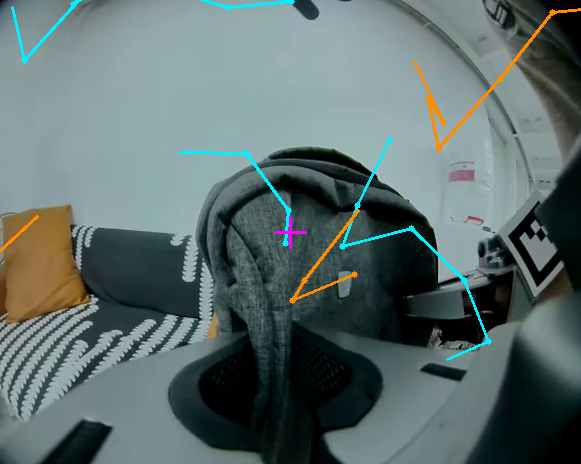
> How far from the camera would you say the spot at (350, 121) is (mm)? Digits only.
607
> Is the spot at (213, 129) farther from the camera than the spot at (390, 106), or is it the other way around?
spot at (390, 106)
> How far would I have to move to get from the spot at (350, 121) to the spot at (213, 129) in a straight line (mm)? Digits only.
557
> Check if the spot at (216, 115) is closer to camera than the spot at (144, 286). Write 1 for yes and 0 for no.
0
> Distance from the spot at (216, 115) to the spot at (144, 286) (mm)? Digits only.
703
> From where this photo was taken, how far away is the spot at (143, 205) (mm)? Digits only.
491
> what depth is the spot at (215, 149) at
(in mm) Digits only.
525
